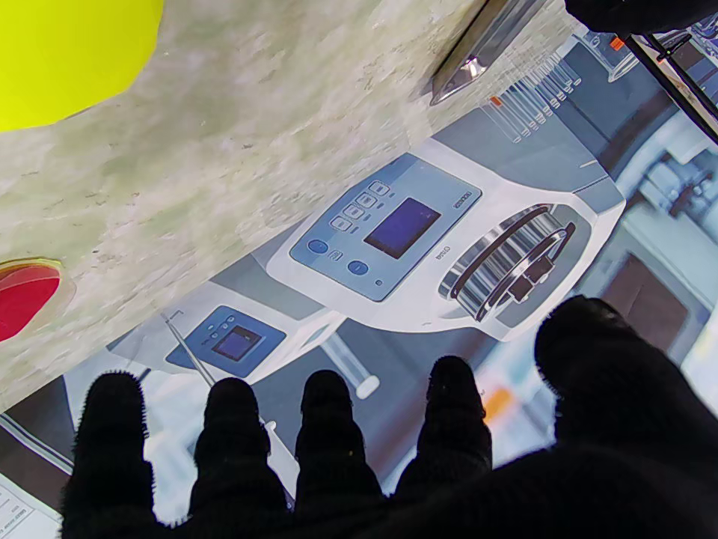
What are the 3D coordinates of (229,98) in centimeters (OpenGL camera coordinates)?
(-7.4, 9.6, -22.5)

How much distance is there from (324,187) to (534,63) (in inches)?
23.49

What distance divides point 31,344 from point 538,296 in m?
0.72

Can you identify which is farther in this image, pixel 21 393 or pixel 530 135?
pixel 530 135

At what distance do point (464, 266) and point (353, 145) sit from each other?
1.093ft

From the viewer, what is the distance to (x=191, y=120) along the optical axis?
21.8 cm

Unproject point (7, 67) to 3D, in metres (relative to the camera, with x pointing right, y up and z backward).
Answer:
(-0.108, 0.062, -0.116)

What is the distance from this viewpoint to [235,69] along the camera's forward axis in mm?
207

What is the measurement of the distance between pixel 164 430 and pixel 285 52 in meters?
0.48

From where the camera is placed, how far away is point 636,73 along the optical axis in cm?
108.2

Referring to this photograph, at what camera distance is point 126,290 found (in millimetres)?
358

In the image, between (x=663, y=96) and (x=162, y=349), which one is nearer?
(x=162, y=349)

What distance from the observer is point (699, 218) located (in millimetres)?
997

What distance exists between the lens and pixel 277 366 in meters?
0.56

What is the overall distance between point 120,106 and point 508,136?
852 mm

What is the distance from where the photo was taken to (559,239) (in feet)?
2.68

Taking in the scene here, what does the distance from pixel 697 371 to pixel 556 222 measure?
384 millimetres

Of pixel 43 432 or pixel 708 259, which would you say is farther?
pixel 708 259

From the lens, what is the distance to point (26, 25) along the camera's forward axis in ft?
0.36

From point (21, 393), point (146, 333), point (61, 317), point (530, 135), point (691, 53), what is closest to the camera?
point (61, 317)

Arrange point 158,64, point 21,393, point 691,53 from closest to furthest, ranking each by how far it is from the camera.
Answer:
1. point 158,64
2. point 21,393
3. point 691,53

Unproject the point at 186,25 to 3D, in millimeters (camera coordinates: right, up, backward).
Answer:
(-71, 100, -162)

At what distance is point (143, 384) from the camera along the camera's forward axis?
1.691 feet
